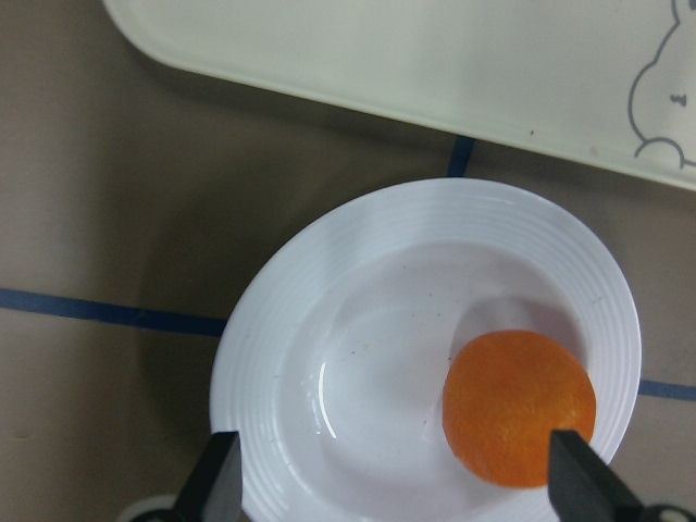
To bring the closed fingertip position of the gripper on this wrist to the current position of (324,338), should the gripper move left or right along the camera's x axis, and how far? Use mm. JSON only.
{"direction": "left", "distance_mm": 25}

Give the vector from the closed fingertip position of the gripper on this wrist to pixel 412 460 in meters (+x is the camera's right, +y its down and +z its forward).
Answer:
(0.023, 0.055, 0.126)

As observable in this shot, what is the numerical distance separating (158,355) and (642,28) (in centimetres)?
29.0

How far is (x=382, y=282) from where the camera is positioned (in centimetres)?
24.3

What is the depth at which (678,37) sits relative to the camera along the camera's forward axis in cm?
25.3

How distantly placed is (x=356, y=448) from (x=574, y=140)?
0.653 feet

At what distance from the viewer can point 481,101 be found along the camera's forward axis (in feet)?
0.797

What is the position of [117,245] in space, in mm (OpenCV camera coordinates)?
(-108, -8, 235)

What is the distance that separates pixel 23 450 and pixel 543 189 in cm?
29.8

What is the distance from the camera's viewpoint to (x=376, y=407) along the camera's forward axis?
27.5 centimetres

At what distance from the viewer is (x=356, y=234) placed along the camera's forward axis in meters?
0.221

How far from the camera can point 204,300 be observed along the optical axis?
248mm

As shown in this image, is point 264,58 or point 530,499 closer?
point 264,58

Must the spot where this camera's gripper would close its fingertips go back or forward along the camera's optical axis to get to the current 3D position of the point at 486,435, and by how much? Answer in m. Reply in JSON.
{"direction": "forward", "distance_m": 0.069}

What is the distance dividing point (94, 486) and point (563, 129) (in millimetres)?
306

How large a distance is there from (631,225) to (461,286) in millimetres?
108

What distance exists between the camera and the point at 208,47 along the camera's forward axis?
0.706ft

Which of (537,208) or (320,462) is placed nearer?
(537,208)

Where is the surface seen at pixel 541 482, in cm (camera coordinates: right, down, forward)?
(8.6, 9.9, 22.8)

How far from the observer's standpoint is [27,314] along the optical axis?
0.775 ft

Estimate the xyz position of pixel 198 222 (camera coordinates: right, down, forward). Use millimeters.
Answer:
(-72, -19, 238)

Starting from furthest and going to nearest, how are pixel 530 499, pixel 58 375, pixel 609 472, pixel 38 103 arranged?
pixel 530 499 → pixel 58 375 → pixel 38 103 → pixel 609 472

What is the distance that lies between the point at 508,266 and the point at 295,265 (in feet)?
0.344

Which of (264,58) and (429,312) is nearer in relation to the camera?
(264,58)

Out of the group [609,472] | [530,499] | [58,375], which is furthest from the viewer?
[530,499]

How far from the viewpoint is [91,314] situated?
0.241 metres

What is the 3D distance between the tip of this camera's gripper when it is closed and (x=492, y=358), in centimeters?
8.7
